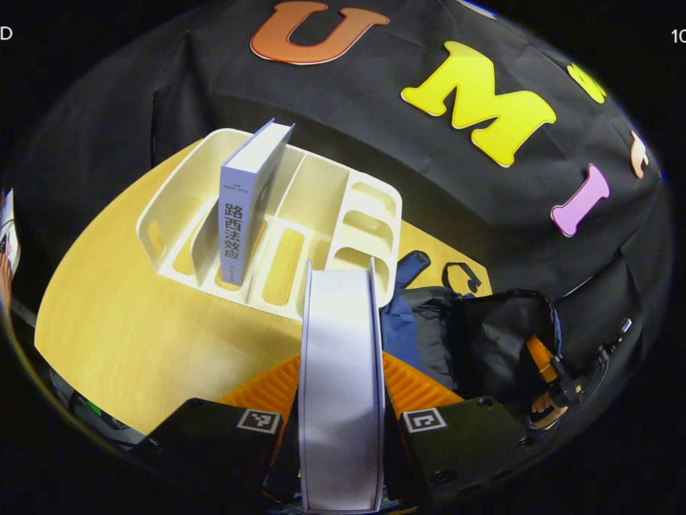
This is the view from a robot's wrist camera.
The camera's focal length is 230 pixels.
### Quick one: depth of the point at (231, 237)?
Roughly 24.3 centimeters.

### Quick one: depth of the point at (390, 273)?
Roughly 30.6 centimeters.

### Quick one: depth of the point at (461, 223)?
Roughly 60.7 centimeters.

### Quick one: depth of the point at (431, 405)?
Roughly 7.3 centimeters.

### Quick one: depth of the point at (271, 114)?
Roughly 42.3 centimeters.

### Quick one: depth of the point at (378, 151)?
Roughly 47.9 centimeters.

